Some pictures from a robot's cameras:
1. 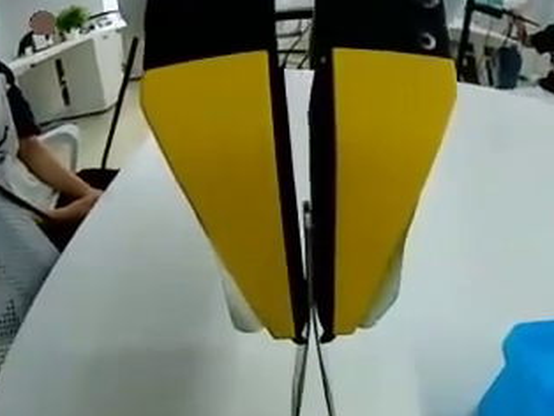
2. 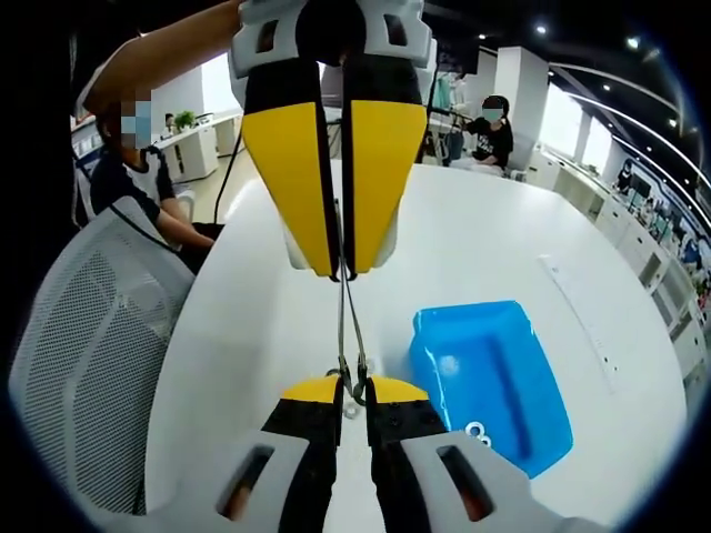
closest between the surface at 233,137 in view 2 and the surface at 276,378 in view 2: surface at 276,378 in view 2
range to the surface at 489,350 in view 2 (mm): 215
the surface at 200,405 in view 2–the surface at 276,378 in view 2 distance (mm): 84
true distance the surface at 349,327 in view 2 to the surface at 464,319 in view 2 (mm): 116
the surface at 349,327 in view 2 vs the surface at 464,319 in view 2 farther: surface at 349,327 in view 2
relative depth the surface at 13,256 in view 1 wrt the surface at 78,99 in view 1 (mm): -2777
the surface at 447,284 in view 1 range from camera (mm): 202
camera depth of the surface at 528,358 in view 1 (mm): 100
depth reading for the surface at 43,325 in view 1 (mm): 193
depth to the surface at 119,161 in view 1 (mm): 2131
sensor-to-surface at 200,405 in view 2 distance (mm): 155
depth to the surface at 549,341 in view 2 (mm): 221
